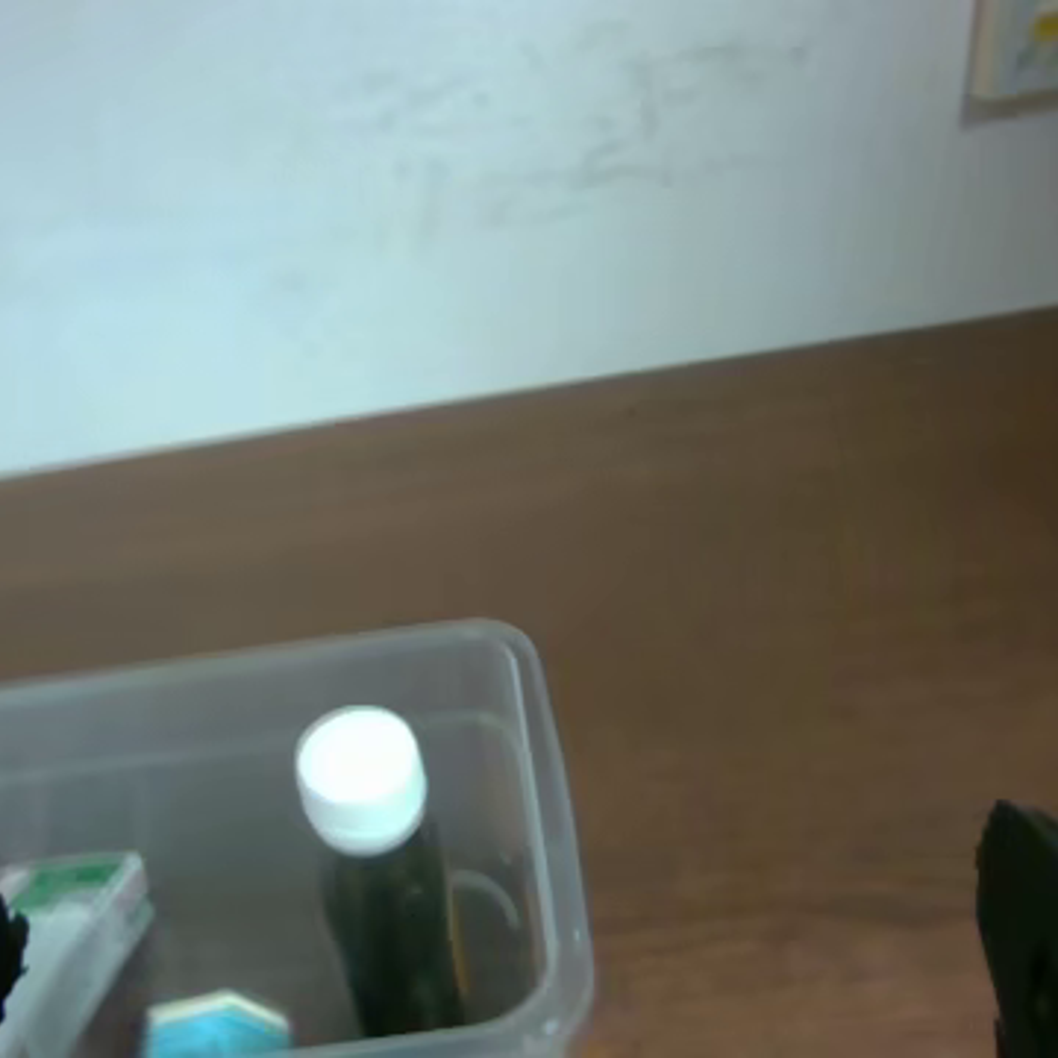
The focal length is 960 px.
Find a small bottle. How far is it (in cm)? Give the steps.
Location: (357, 750)
Opposite edges: (325, 883), (443, 858)
Apparent span = √((443 - 325)² + (883 - 858)²) = 121 px
Actual span ≈ 3.0 cm
Depth = focal length · actual span / apparent span = 960 · 3.0 / 121 = 23.8 cm
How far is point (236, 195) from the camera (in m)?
0.588
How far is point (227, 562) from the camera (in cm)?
53.0
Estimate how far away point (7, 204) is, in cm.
58.6
